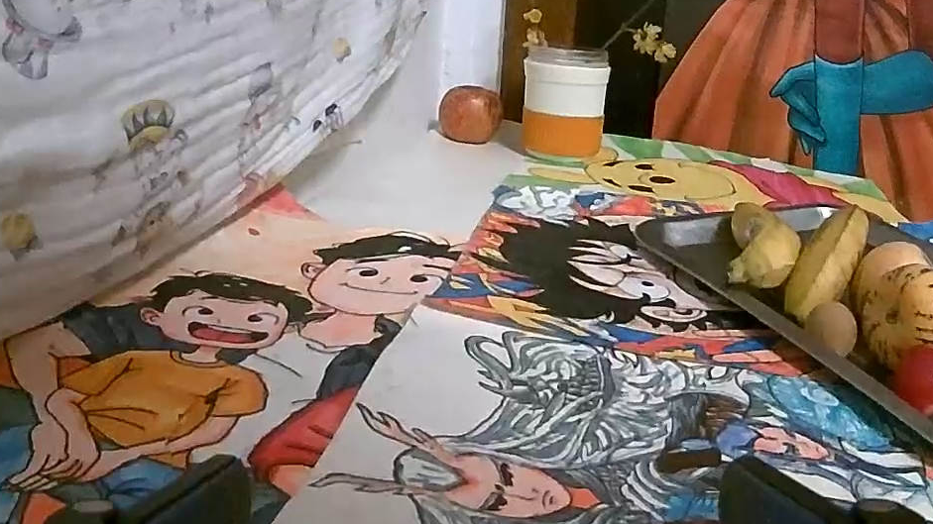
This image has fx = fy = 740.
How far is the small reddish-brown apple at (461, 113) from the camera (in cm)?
74.0
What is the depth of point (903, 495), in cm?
22.4
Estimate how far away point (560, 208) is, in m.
0.541
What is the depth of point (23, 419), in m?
0.213
